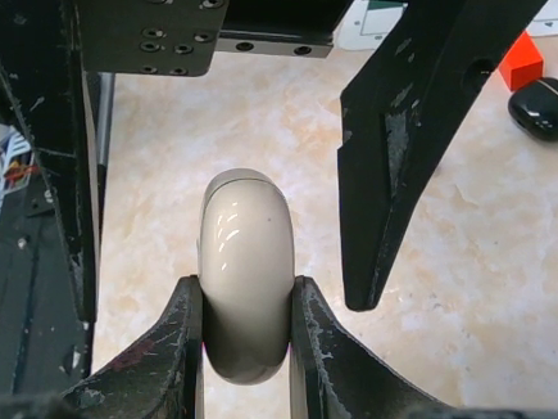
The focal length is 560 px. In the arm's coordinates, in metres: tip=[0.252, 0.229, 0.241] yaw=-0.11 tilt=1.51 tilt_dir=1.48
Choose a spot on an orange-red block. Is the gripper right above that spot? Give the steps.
Orange-red block: pixel (522, 61)
Going straight down, the gripper lands at: (256, 291)
Error right in the picture ≈ 0.152 m
Error up in the picture ≈ 0.280 m
Picture right, in the arm's axes = (cos(yaw), sin(yaw)) = (cos(-0.11), sin(-0.11)) = (0.994, -0.110)
Picture up, in the arm's axes = (-sin(yaw), cos(yaw)) = (0.110, 0.994)
Move = error right · picture right + error up · picture up = 0.152 · (0.994, -0.110) + 0.280 · (0.110, 0.994) = (0.182, 0.262) m
Goal = tip + move = (0.252, 0.229) + (0.182, 0.262) = (0.434, 0.491) m
Length of the move = √(0.182² + 0.262²) = 0.319 m
Lined up (within 0.02 m)? 0.319 ≥ 0.02, so no
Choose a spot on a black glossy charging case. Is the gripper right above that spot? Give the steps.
Black glossy charging case: pixel (548, 108)
Going straight down, the gripper lands at: (256, 291)
Error right in the picture ≈ 0.158 m
Error up in the picture ≈ 0.231 m
Picture right, in the arm's axes = (cos(yaw), sin(yaw)) = (cos(-0.11), sin(-0.11)) = (0.994, -0.110)
Picture up, in the arm's axes = (-sin(yaw), cos(yaw)) = (0.110, 0.994)
Move = error right · picture right + error up · picture up = 0.158 · (0.994, -0.110) + 0.231 · (0.110, 0.994) = (0.182, 0.212) m
Goal = tip + move = (0.252, 0.229) + (0.182, 0.212) = (0.434, 0.441) m
Length of the move = √(0.182² + 0.212²) = 0.279 m
Lined up (within 0.02 m)? 0.279 ≥ 0.02, so no
